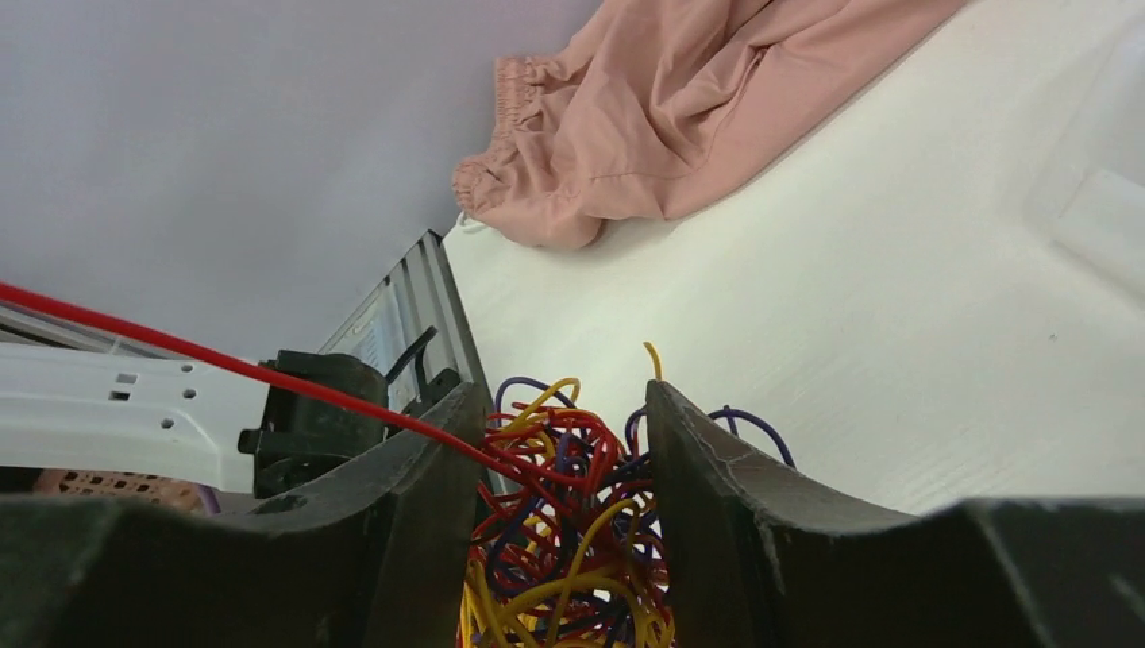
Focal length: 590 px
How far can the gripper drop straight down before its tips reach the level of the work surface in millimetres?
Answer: 172 millimetres
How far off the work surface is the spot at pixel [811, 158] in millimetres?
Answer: 0 millimetres
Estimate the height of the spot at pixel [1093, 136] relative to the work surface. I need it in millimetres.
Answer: 54 millimetres
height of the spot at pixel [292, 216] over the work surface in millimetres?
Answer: 117 millimetres
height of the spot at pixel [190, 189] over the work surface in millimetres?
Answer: 202 millimetres
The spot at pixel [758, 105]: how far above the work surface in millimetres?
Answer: 24 millimetres
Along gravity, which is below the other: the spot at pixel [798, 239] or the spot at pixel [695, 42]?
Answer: The spot at pixel [798, 239]
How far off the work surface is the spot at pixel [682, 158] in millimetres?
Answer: 17 millimetres
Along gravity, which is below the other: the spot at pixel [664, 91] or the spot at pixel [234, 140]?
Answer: The spot at pixel [664, 91]
